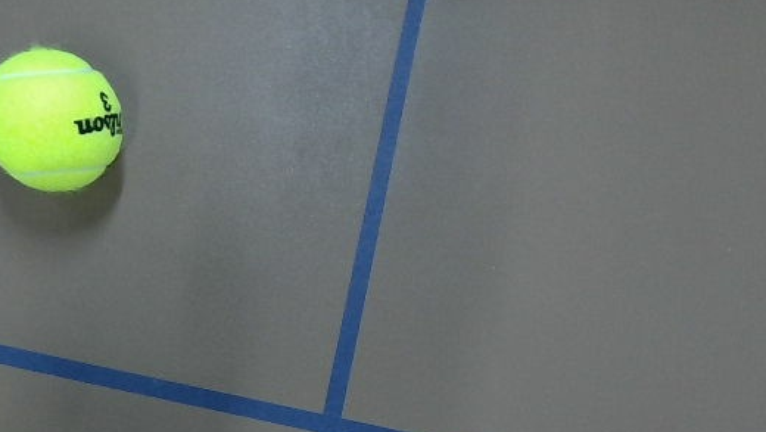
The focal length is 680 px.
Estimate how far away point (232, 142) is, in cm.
38.3
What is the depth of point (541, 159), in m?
0.390
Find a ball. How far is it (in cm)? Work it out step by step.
Location: (50, 109)
Edges: (2, 167), (98, 71)
Apparent span = √((98 - 2)² + (167 - 71)²) = 136 px
Actual span ≈ 6.6 cm
Depth = focal length × actual span / apparent span = 680 × 6.6 / 136 = 33.0 cm
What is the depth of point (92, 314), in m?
0.367
